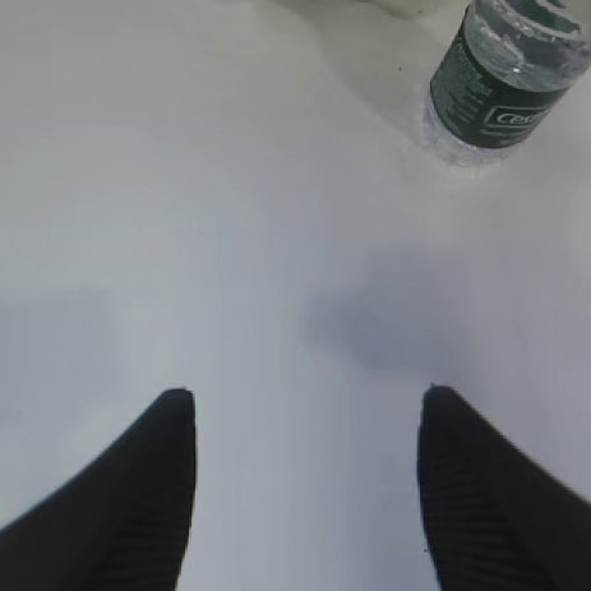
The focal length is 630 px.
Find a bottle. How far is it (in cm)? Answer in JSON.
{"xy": [530, 36], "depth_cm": 25.6}
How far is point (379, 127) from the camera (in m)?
0.360
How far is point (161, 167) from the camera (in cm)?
34.1
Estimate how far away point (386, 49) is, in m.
0.377
